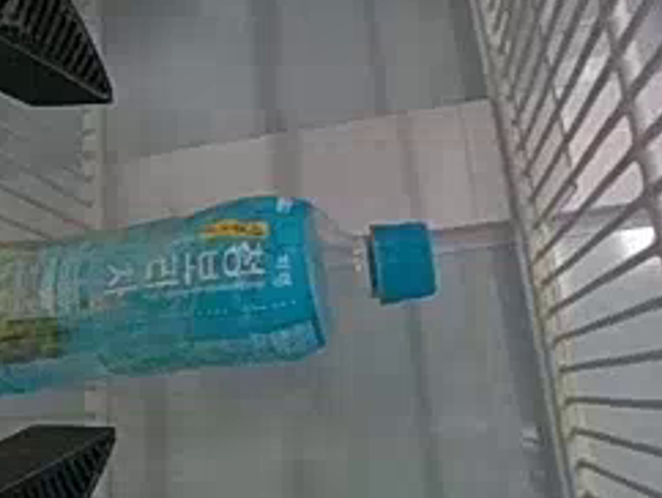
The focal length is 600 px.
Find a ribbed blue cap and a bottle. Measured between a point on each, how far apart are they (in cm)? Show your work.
Ribbed blue cap: pixel (400, 255), depth ≈ 22.6 cm
Bottle: pixel (187, 294), depth ≈ 21.9 cm
Difference in the image plane ≈ 8.1 cm
Depth difference = 22.6 - 21.9 = 0.7 cm
Total distance = √(difference in the image plane² + depth difference²) = √(8.1² + 0.7²) = 8.1 cm
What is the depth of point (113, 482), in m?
0.384
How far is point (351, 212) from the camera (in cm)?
38.9
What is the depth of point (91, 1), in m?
0.456
